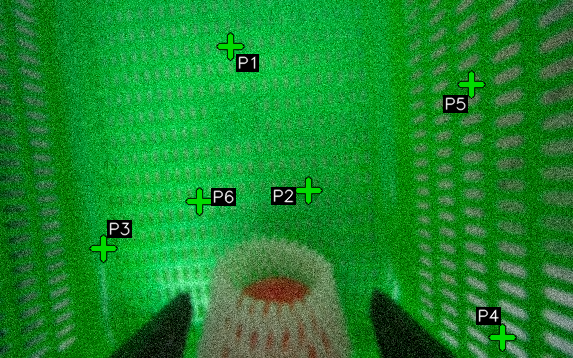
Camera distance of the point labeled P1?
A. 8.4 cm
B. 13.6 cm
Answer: B. 13.6 cm
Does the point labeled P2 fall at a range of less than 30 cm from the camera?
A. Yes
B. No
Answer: A. Yes
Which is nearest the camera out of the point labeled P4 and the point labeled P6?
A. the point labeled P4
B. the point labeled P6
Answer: A. the point labeled P4
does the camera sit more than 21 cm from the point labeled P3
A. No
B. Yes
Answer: A. No
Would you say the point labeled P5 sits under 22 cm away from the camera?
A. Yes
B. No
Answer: A. Yes
